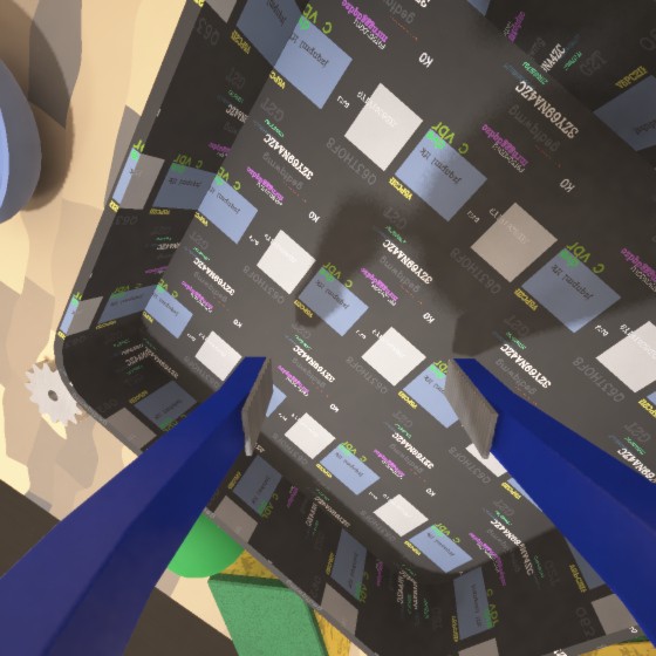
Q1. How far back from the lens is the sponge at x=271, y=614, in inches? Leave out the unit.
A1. 7.3

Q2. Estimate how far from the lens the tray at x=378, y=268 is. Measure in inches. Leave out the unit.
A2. 5.5

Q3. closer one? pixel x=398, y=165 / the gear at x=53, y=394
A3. pixel x=398, y=165

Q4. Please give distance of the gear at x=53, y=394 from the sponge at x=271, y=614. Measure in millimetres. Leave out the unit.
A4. 204

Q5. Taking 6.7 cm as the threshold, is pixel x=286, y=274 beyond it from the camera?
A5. yep

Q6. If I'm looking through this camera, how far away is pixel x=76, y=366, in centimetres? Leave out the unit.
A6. 15.2

